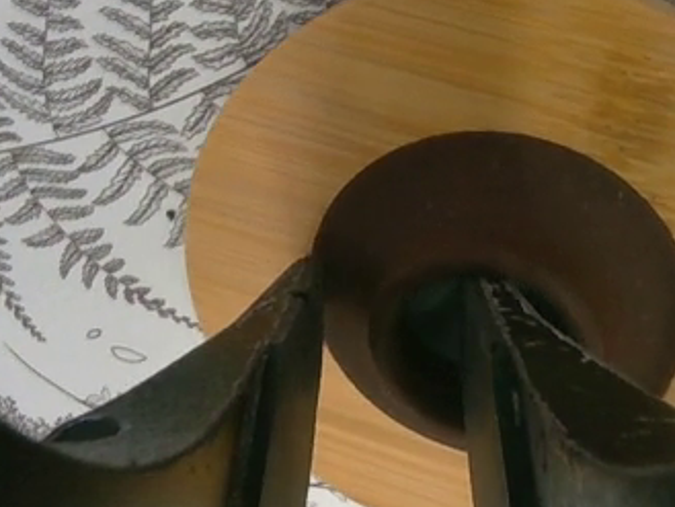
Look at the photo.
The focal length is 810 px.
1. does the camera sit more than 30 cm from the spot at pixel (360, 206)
no
